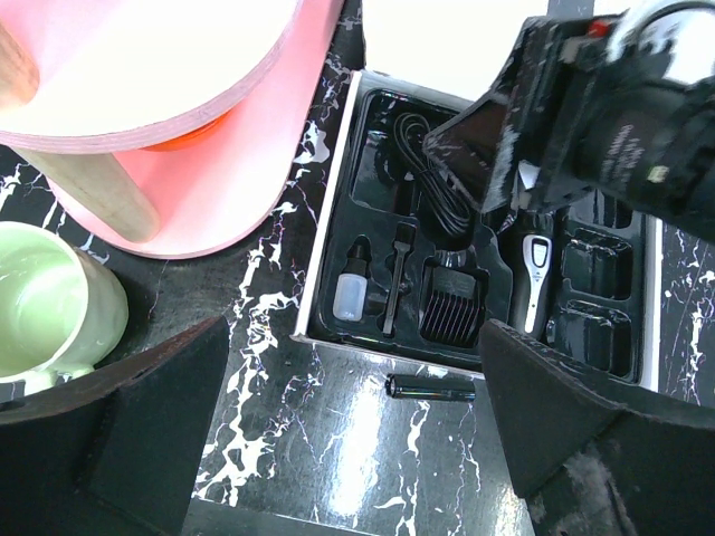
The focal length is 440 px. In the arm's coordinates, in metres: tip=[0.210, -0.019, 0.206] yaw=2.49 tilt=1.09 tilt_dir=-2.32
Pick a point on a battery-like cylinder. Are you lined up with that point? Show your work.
Battery-like cylinder: pixel (430, 386)
Where the gripper would land, going straight down: (315, 347)
Offset right in the picture ≈ 0.095 m
Offset up in the picture ≈ -0.027 m
Picture right, in the arm's axes = (cos(yaw), sin(yaw)) = (cos(2.49), sin(2.49)) = (-0.795, 0.606)
Picture up, in the arm's axes = (-sin(yaw), cos(yaw)) = (-0.606, -0.795)
Move = offset right × picture right + offset up × picture up = 0.095 × (-0.795, 0.606) + (-0.027) × (-0.606, -0.795) = (-0.059, 0.079) m
Target = tip + move = (0.210, -0.019) + (-0.059, 0.079) = (0.151, 0.060) m
Distance to move = √((-0.059)² + 0.079²) = 0.099 m
Lined up (within 0.02 m)? 0.099 ≥ 0.02, so no
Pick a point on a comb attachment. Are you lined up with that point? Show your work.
Comb attachment: pixel (453, 304)
Where the gripper would land, going straight down: (315, 347)
Offset right in the picture ≈ 0.099 m
Offset up in the picture ≈ 0.033 m
Picture right, in the arm's axes = (cos(yaw), sin(yaw)) = (cos(2.49), sin(2.49)) = (-0.795, 0.606)
Picture up, in the arm's axes = (-sin(yaw), cos(yaw)) = (-0.606, -0.795)
Move = offset right × picture right + offset up × picture up = 0.099 × (-0.795, 0.606) + 0.033 × (-0.606, -0.795) = (-0.099, 0.034) m
Target = tip + move = (0.210, -0.019) + (-0.099, 0.034) = (0.111, 0.015) m
Distance to move = √((-0.099)² + 0.034²) = 0.105 m
Lined up (within 0.02 m)? 0.105 ≥ 0.02, so no
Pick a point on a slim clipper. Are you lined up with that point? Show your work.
Slim clipper: pixel (536, 274)
Where the gripper would land, going straight down: (315, 347)
Offset right in the picture ≈ 0.168 m
Offset up in the picture ≈ 0.059 m
Picture right, in the arm's axes = (cos(yaw), sin(yaw)) = (cos(2.49), sin(2.49)) = (-0.795, 0.606)
Picture up, in the arm's axes = (-sin(yaw), cos(yaw)) = (-0.606, -0.795)
Move = offset right × picture right + offset up × picture up = 0.168 × (-0.795, 0.606) + 0.059 × (-0.606, -0.795) = (-0.169, 0.055) m
Target = tip + move = (0.210, -0.019) + (-0.169, 0.055) = (0.041, 0.036) m
Distance to move = √((-0.169)² + 0.055²) = 0.178 m
Lined up (within 0.02 m)? 0.178 ≥ 0.02, so no
